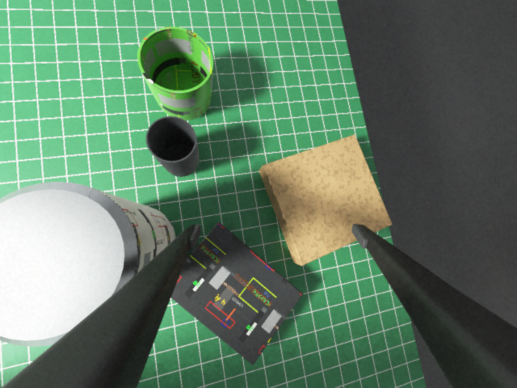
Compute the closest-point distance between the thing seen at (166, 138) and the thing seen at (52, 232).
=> 3 centimetres.
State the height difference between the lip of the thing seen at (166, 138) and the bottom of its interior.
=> 5 centimetres.
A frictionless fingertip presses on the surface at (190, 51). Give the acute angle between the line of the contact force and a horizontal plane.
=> 2°.
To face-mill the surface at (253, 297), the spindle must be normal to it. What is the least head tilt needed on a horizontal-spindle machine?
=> 90°.
